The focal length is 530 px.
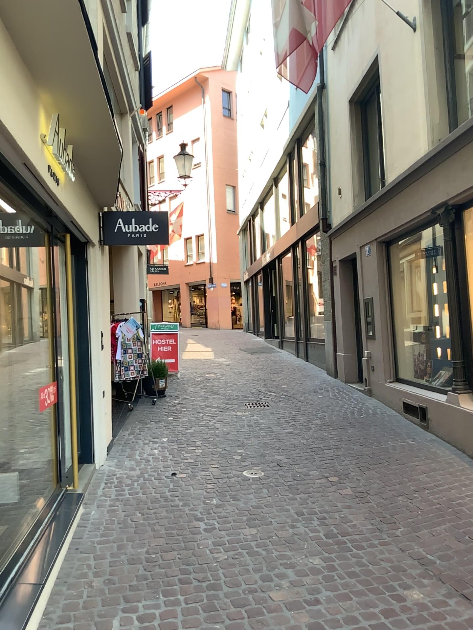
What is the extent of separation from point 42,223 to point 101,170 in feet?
2.43

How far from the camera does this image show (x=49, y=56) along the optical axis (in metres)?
2.64

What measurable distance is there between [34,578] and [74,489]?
163 cm

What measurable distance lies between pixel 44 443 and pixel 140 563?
149 cm

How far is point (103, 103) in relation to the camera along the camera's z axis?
10.8 feet

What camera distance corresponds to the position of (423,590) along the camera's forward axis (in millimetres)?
3055

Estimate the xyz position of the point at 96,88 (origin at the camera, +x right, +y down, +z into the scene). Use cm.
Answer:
(-82, -130, 305)

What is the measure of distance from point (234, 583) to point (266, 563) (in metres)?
0.31

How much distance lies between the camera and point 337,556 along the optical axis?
11.3 ft

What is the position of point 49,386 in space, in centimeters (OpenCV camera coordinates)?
(-150, 58, 419)

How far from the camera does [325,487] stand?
15.2ft

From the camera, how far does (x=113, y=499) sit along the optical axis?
172 inches

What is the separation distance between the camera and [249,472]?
5.00 metres

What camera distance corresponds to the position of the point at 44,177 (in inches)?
125

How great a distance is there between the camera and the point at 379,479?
478cm

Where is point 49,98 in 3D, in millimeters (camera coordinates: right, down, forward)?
(-1096, -1252, 3061)
